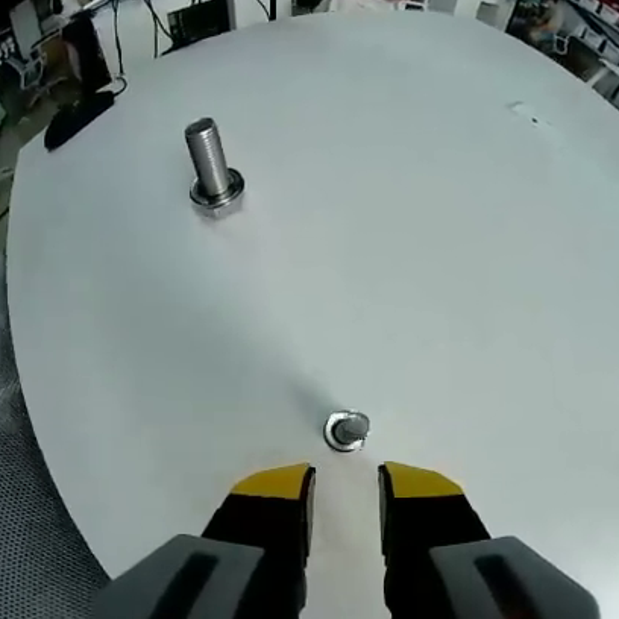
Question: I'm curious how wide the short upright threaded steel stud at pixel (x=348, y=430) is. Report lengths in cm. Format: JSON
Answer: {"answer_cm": 2.3}

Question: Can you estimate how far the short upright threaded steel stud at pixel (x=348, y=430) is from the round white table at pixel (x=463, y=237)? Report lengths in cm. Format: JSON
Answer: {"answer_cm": 15.0}

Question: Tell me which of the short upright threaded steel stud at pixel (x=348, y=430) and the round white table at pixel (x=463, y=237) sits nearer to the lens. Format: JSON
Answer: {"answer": "short upright threaded steel stud"}

